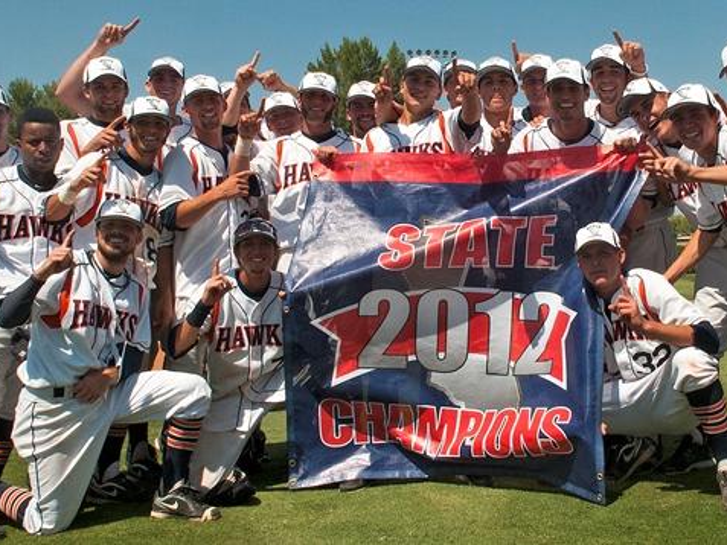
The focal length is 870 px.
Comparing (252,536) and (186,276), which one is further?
(186,276)

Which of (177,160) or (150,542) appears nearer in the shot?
(150,542)

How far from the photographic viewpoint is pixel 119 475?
19.2ft

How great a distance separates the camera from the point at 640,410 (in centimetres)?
544

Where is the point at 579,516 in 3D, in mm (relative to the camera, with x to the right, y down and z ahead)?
(1211, 1368, 4838)

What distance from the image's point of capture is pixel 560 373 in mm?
5436

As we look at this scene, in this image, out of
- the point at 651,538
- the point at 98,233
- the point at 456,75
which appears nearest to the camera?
the point at 651,538

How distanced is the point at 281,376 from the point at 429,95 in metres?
2.62

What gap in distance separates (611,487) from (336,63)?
213 ft

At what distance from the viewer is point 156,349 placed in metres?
6.31

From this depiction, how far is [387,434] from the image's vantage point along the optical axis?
5.76 m

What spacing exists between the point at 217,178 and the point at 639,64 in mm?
3520

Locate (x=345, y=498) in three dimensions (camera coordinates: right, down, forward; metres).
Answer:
(-0.11, 1.42, 5.45)

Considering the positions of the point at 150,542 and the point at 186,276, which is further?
the point at 186,276

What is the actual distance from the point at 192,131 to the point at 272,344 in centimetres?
186

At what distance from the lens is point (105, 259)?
5.27 metres

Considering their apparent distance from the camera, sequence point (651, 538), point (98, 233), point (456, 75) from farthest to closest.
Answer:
point (456, 75) > point (98, 233) > point (651, 538)

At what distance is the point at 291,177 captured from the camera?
6372mm

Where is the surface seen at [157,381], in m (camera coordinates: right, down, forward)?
(-1.27, 0.67, 5.35)

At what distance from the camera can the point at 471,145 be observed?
665 cm

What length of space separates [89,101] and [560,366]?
400cm

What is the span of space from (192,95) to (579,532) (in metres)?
3.93

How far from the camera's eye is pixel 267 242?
576cm
